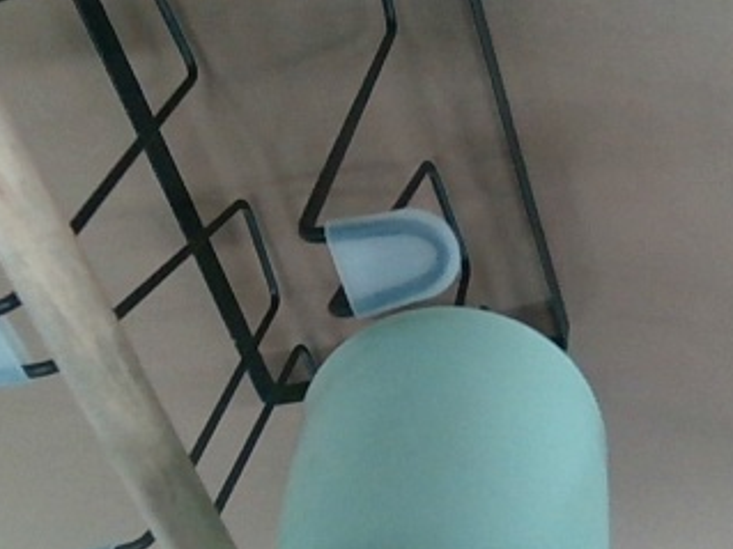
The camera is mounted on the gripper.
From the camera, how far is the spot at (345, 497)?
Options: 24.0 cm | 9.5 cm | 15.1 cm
15.1 cm
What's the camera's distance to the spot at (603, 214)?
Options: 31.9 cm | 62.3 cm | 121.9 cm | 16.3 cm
31.9 cm
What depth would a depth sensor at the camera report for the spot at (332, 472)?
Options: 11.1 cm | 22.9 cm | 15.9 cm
15.9 cm
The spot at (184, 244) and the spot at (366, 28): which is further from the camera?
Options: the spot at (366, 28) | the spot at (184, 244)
the spot at (184, 244)
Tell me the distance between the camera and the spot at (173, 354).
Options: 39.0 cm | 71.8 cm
39.0 cm
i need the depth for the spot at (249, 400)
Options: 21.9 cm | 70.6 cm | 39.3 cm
39.3 cm
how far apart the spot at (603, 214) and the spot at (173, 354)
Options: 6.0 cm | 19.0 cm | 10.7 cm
19.0 cm
